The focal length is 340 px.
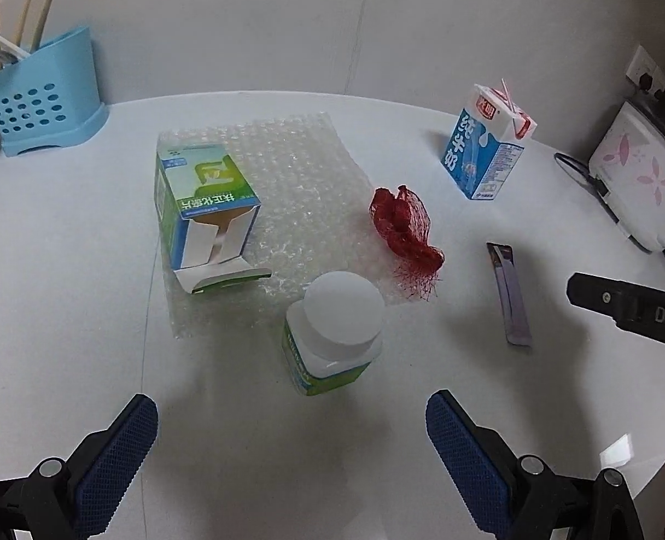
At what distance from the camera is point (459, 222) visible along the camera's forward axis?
0.995 feet

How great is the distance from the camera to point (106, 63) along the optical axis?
0.289 metres

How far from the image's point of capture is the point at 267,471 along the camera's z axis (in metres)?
0.153

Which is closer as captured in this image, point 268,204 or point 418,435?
point 418,435

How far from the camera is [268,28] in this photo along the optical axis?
1.049ft

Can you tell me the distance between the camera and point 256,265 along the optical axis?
22.5 centimetres

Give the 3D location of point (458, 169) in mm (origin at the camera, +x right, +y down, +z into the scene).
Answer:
(137, -110, 337)

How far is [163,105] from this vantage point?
34.6 cm

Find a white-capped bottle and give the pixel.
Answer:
[332,333]

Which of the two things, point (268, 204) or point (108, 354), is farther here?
point (268, 204)

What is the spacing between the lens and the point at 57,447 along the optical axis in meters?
0.126

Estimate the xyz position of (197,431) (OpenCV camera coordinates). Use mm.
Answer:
(-72, 87, 157)

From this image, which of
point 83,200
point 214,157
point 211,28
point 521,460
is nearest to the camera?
point 521,460

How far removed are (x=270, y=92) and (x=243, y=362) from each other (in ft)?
1.162

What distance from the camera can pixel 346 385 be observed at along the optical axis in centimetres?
19.2

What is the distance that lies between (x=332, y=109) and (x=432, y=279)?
257 millimetres

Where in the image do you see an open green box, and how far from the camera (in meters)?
[204, 210], 0.174 meters

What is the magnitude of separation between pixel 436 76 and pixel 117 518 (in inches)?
22.22

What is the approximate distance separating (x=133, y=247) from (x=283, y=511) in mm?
206

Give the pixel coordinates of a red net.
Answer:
[403, 224]
